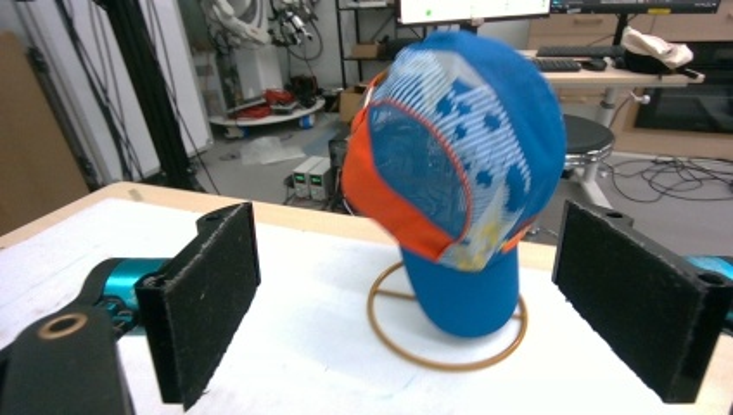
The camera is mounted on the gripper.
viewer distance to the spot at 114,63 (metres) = 1.75
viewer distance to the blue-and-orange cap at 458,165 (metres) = 0.22
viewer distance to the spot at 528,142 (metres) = 0.24
